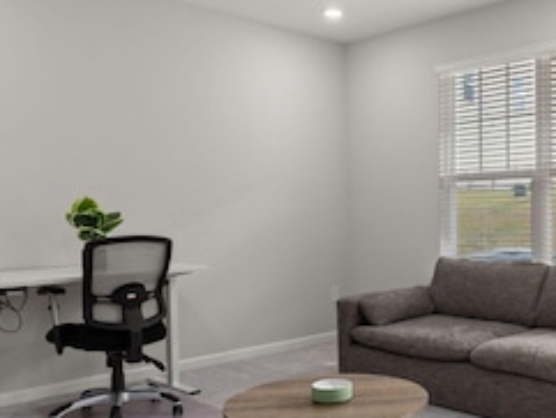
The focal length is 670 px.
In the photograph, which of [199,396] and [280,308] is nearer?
[199,396]

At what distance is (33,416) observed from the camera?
14.4 ft

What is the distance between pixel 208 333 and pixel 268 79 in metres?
2.11

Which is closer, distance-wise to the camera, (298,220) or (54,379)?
(54,379)

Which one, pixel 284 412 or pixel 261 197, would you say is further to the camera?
pixel 261 197

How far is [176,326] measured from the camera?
5128 millimetres

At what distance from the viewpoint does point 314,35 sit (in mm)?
6056

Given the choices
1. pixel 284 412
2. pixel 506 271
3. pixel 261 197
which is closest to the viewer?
pixel 284 412

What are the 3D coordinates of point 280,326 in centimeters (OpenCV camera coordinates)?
(5, 100, 584)

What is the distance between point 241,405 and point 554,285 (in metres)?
2.27

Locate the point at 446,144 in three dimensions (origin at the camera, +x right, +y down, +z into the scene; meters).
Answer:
(1.35, -0.52, 5.28)

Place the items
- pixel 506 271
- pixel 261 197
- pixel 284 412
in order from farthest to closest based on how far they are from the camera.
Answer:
pixel 261 197
pixel 506 271
pixel 284 412

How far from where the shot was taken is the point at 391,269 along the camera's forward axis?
226 inches

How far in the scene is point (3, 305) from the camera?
466cm

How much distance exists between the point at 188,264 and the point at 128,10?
1825 millimetres

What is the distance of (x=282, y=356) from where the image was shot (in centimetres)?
558

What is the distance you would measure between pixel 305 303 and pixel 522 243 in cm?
208

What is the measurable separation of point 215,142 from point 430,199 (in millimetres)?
1731

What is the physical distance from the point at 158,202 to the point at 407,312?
1987mm

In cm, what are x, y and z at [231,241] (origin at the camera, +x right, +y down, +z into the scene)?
(-32, 26, 558)

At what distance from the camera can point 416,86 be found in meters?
5.53

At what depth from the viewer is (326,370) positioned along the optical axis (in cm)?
495

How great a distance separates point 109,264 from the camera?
13.4 feet
